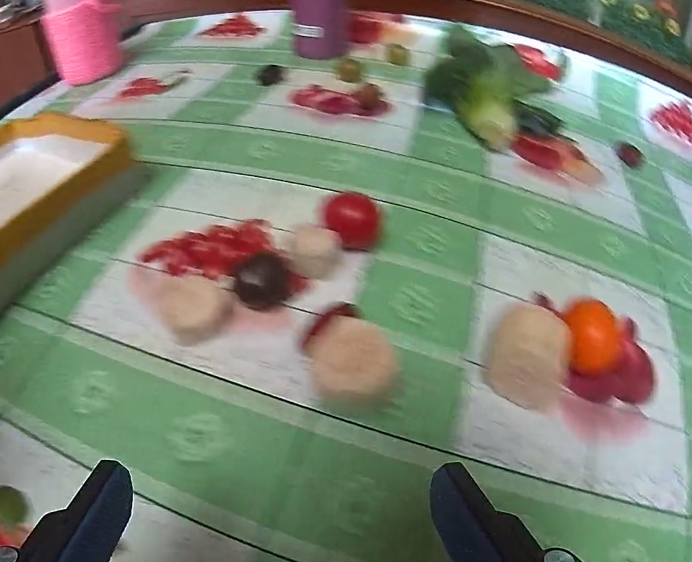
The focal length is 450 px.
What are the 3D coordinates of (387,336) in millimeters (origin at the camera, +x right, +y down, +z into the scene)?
(19, 25, 205)

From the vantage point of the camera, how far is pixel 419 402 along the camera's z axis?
0.184 metres

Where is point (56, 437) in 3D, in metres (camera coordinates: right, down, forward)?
(-0.123, 0.065, 0.155)

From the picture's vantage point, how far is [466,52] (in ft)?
1.071

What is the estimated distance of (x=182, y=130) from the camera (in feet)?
1.078

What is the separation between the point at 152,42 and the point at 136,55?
0.050 metres

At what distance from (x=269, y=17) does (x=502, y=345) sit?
1.753 feet

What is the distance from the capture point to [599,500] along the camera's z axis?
6.15 inches

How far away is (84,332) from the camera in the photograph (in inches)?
7.66

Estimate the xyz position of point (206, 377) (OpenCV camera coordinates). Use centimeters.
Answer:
(-5.9, 4.1, 18.4)

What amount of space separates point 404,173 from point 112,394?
22.3 cm

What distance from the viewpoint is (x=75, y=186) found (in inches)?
8.51

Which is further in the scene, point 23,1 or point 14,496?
point 23,1

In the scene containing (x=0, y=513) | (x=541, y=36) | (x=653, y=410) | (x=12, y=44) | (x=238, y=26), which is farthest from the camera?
(x=12, y=44)

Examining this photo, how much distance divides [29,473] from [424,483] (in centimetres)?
16.5

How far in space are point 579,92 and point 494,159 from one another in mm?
246

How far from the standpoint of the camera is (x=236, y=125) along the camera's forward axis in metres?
0.334

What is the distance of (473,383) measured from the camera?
0.192m

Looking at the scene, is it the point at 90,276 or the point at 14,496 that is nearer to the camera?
the point at 14,496

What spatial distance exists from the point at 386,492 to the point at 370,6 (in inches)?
47.36

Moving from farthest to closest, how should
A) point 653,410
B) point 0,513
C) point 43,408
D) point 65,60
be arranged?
point 65,60 → point 653,410 → point 43,408 → point 0,513

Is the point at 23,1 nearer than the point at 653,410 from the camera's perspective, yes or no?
No

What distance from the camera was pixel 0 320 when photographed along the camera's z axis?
19.5cm
